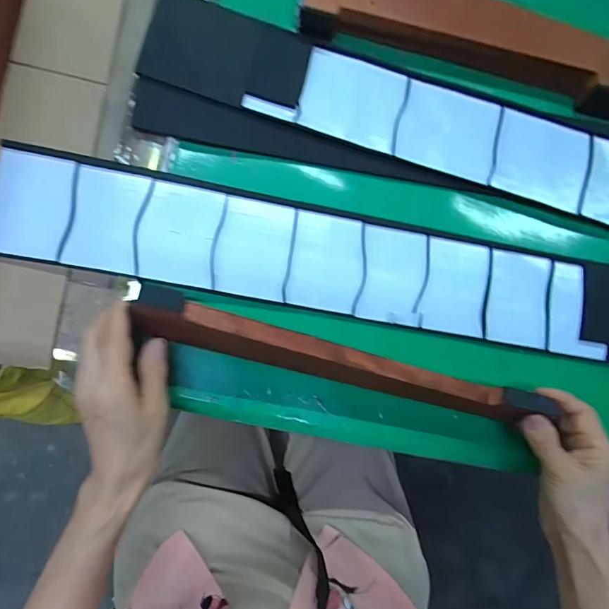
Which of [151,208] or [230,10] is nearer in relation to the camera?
[151,208]

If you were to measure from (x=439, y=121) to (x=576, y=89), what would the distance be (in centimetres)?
14.8

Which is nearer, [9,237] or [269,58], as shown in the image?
[9,237]

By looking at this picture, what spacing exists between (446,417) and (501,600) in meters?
0.907

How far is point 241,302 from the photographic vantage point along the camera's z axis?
0.372 metres

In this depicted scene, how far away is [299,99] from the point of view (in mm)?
408

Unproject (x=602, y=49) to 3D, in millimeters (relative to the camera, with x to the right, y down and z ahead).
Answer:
(282, -241, 450)

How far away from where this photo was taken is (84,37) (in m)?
0.385

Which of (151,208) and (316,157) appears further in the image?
(316,157)

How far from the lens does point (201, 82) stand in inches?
15.31

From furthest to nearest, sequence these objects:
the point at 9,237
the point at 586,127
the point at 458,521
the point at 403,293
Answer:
the point at 458,521 > the point at 586,127 > the point at 403,293 > the point at 9,237

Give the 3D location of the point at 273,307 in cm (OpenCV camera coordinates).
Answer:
(-3.0, 0.4, 37.7)

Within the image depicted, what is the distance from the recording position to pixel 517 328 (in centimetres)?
42.0

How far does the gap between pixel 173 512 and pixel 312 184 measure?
1.218 ft

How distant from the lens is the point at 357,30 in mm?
428

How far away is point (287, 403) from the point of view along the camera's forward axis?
0.368 meters

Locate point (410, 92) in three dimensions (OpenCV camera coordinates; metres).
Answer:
(0.099, -0.204, 0.435)

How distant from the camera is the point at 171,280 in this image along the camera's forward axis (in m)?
0.355

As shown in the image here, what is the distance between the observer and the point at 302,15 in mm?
409

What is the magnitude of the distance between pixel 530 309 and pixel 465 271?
74mm

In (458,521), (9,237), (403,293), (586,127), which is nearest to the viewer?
(9,237)

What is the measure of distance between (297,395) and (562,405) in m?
0.219

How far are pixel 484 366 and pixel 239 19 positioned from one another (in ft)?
1.341
